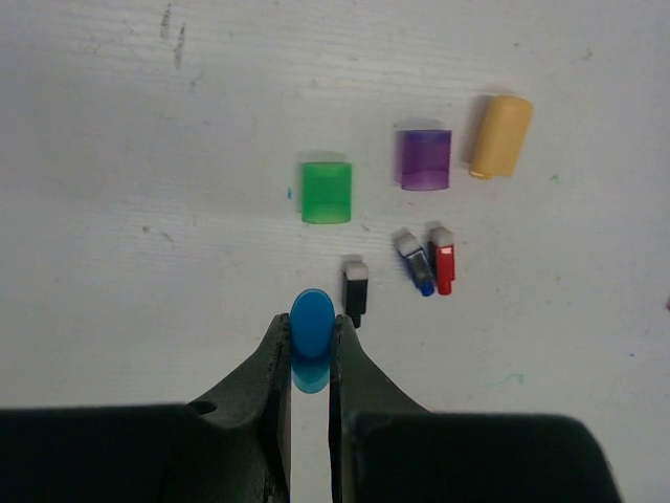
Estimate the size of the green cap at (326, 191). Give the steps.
Physical size ≈ 3.1 cm
Opposite edges: (326, 162), (326, 223)
Apparent size = 223 - 162 = 61 px
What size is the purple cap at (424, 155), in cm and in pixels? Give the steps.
Physical size ≈ 3.1 cm
Opposite edges: (424, 130), (424, 190)
Apparent size = 190 - 130 = 60 px
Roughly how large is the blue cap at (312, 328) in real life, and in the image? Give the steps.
Physical size ≈ 2.4 cm
Opposite edges: (312, 289), (312, 359)
Apparent size = 359 - 289 = 70 px
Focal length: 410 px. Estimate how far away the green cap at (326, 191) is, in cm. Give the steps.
Distance from the camera = focal length * physical size / apparent size = 410 * 3.1 / 61 = 20.8 cm
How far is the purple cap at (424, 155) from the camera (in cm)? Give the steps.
Distance from the camera = focal length * physical size / apparent size = 410 * 3.1 / 60 = 21.2 cm
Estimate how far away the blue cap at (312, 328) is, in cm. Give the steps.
Distance from the camera = focal length * physical size / apparent size = 410 * 2.4 / 70 = 14.1 cm
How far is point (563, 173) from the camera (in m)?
0.24
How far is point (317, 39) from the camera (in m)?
0.20
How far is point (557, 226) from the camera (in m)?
0.26
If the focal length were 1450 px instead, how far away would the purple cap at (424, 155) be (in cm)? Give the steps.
Distance from the camera = focal length * physical size / apparent size = 1450 * 3.1 / 60 = 74.9 cm
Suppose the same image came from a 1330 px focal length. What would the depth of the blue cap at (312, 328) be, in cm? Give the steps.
Distance from the camera = focal length * physical size / apparent size = 1330 * 2.4 / 70 = 45.6 cm
